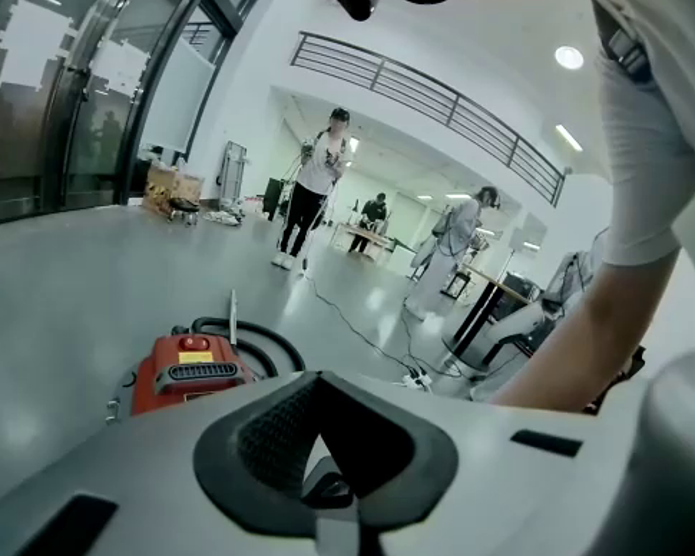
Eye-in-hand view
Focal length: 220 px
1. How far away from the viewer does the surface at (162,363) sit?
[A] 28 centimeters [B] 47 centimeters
A
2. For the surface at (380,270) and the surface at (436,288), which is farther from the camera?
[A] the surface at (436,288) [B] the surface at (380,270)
B
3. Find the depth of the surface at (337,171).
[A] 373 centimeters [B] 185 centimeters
B
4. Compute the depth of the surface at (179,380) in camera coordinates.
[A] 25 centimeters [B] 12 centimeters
A
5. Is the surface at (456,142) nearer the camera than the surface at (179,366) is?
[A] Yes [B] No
B
